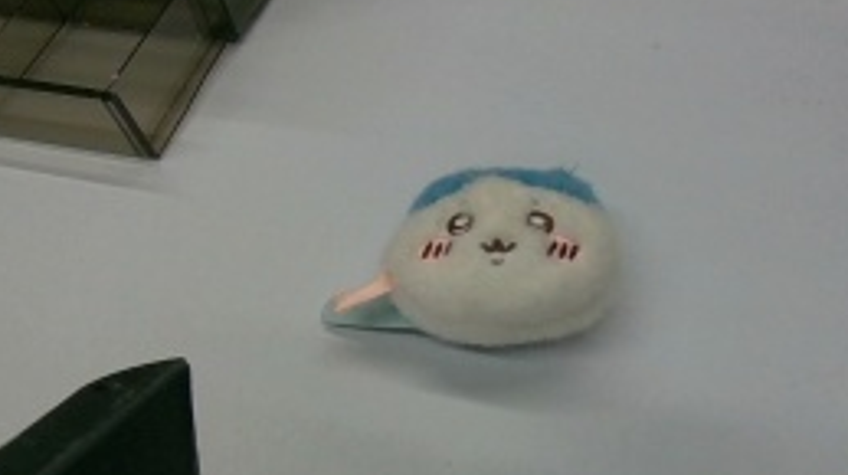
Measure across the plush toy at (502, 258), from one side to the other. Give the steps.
Actual span ~ 6.2 cm
Opposite edges: (384, 258), (620, 258)
Span in the image = 620 - 384 = 236 px
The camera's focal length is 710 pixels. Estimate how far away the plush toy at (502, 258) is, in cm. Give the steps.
Distance from the camera = focal length * actual span / span in the image = 710 * 6.2 / 236 = 18.7 cm
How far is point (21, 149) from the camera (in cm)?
26.7
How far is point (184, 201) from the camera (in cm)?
24.6
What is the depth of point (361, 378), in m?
0.203
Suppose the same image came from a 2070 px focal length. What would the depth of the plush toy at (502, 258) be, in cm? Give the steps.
Distance from the camera = focal length * actual span / span in the image = 2070 * 6.2 / 236 = 54.4 cm
